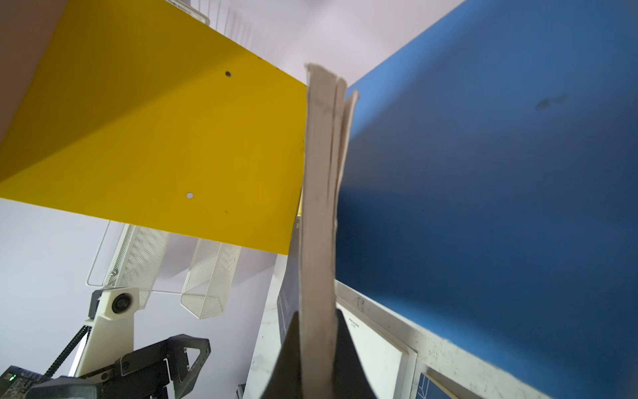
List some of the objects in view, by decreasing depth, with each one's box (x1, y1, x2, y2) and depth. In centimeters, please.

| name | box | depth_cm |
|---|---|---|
| white wire mesh basket | [181, 239, 241, 319] | 60.9 |
| white wire mesh basket | [103, 224, 169, 309] | 52.4 |
| white wire mesh basket | [166, 0, 294, 65] | 35.2 |

